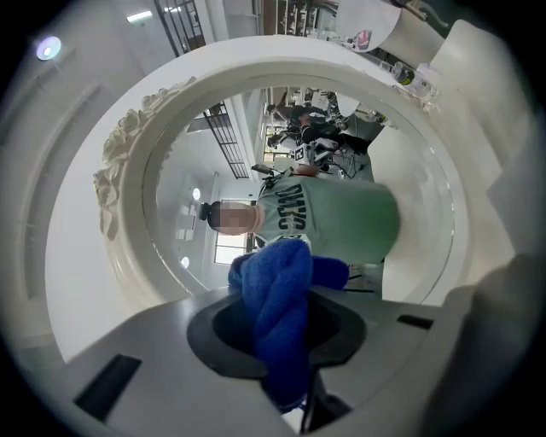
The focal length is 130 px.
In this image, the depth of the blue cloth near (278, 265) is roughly 3.3 inches.
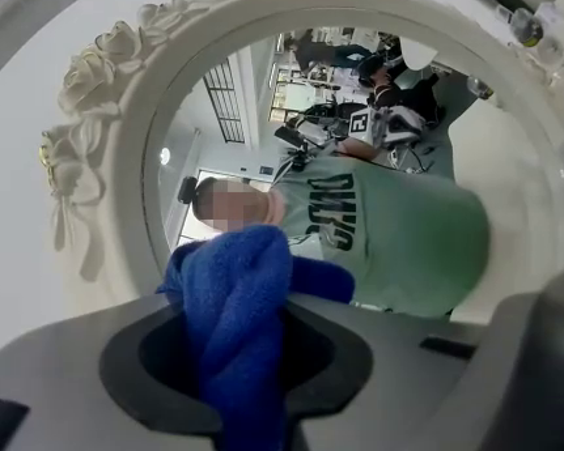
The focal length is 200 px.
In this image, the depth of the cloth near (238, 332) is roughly 3.0 inches.
